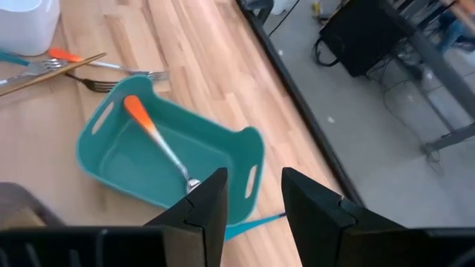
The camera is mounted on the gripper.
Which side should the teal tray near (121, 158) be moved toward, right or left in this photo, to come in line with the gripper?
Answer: right
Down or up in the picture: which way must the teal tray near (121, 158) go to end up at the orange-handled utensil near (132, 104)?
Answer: up
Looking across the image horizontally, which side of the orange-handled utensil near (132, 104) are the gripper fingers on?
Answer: right
